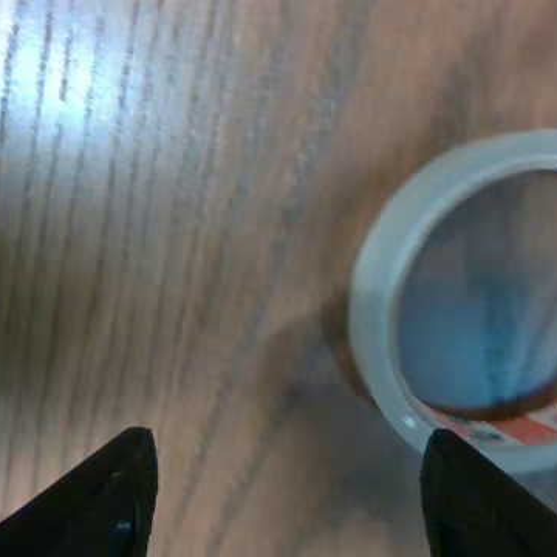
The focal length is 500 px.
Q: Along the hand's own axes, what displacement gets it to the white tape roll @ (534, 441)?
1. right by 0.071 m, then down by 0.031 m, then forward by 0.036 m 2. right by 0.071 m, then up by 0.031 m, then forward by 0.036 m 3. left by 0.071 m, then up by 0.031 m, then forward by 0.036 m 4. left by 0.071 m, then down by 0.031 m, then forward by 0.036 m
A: 1
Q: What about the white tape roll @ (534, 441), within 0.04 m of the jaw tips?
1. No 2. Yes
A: 1
